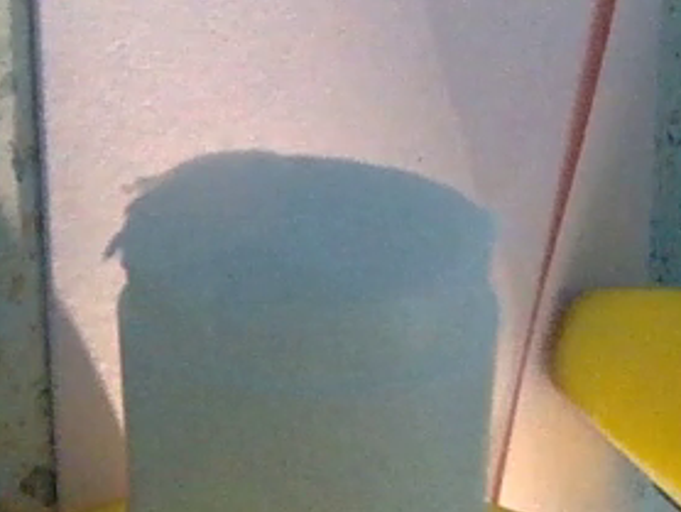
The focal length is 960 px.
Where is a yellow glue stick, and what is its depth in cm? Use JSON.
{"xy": [304, 307], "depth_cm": 5.5}
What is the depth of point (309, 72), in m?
0.103
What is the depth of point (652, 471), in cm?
12.1
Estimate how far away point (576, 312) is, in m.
0.139
